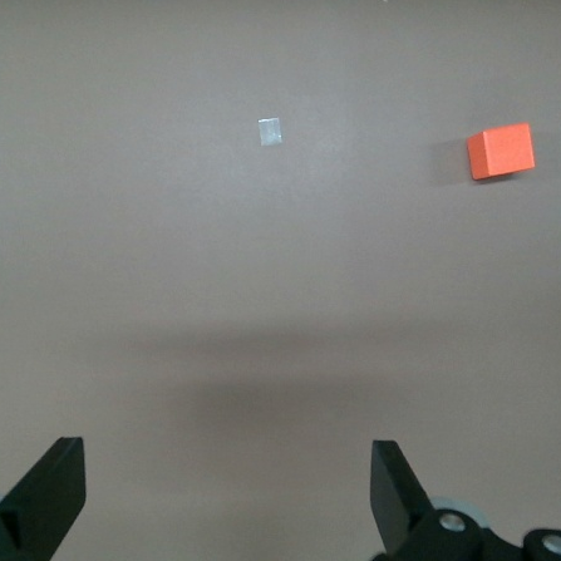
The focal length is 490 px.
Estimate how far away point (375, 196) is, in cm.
56.9
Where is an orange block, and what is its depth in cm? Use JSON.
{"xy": [501, 149], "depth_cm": 51.8}
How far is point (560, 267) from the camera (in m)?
0.57
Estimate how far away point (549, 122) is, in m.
0.55
